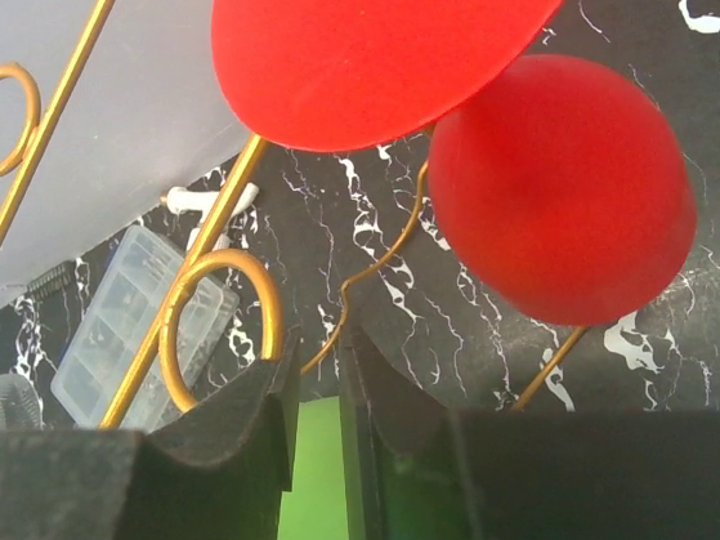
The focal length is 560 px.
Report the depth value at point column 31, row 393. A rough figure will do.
41 centimetres
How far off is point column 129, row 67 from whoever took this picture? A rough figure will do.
41 centimetres
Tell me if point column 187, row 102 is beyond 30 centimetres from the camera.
yes
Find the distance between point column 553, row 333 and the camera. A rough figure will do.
40 centimetres
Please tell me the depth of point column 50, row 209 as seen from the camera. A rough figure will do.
53 centimetres
